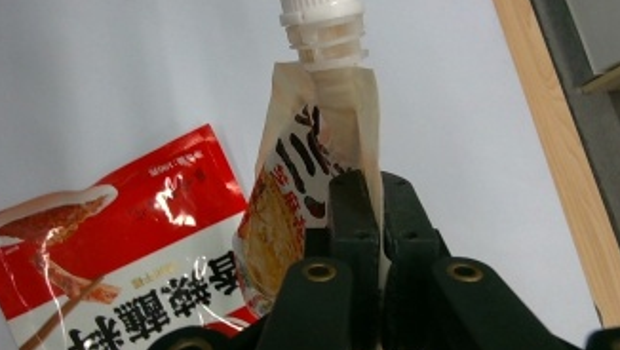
### distance from camera to pixel 194,164?
a. 28.7 cm
b. 59.8 cm
c. 13.8 cm
a. 28.7 cm

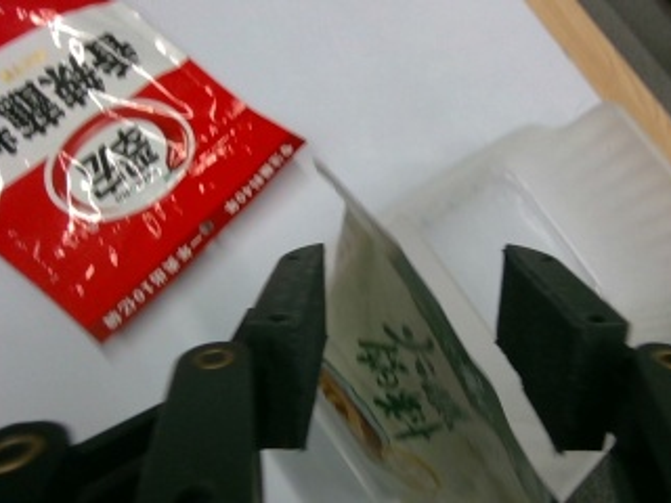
### distance from camera to pixel 489,235?
a. 15.7 cm
b. 30.6 cm
b. 30.6 cm

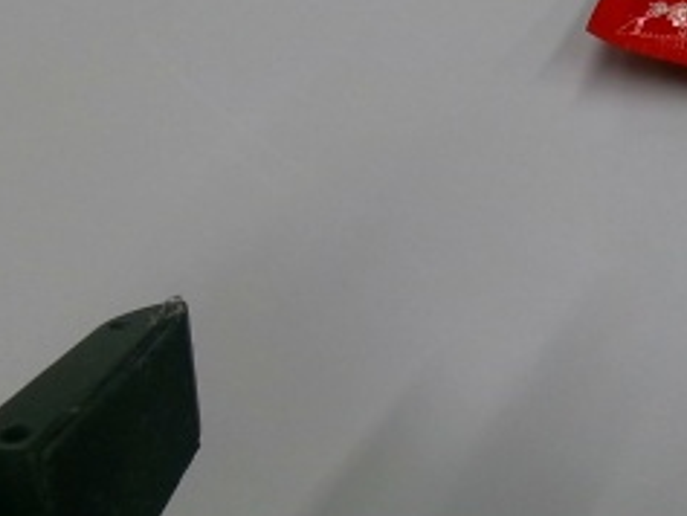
### distance from camera to pixel 604,346?
a. 13.8 cm
b. 8.9 cm
a. 13.8 cm

